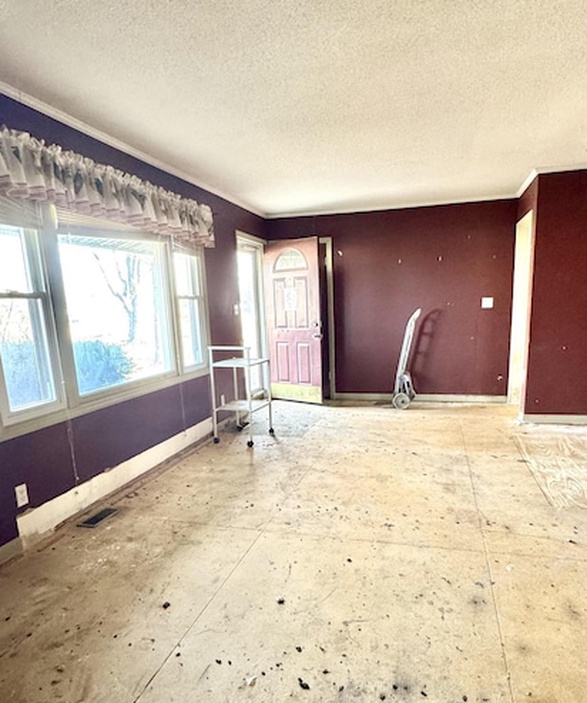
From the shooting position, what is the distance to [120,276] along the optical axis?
3.13 metres

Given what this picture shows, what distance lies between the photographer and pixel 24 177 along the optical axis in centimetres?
215

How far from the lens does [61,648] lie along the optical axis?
1.63 m

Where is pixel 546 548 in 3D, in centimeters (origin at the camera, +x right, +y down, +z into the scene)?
(132, 103, 211)

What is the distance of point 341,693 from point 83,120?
3.30 m

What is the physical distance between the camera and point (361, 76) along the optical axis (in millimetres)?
2106

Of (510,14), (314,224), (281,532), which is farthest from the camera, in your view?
(314,224)

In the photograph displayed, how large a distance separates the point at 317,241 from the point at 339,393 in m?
2.10

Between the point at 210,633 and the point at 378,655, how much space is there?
0.67 meters

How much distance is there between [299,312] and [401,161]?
88.8 inches

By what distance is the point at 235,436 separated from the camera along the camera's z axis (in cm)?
413

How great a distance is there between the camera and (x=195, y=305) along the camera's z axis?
3.99 meters

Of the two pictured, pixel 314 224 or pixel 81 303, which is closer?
pixel 81 303

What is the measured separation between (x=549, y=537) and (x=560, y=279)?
8.84 feet

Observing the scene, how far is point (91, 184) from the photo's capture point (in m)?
2.57

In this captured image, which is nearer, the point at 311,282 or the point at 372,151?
the point at 372,151

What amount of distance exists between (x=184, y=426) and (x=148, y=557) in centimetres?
165

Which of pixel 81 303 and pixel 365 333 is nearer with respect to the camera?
pixel 81 303

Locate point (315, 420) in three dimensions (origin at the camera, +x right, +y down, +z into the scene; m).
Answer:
(0.26, 0.78, 4.59)

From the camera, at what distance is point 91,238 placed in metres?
2.85

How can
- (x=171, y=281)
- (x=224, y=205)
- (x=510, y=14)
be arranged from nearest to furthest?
(x=510, y=14), (x=171, y=281), (x=224, y=205)

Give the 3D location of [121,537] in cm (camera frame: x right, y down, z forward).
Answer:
(-100, 109, 239)

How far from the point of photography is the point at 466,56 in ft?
6.39
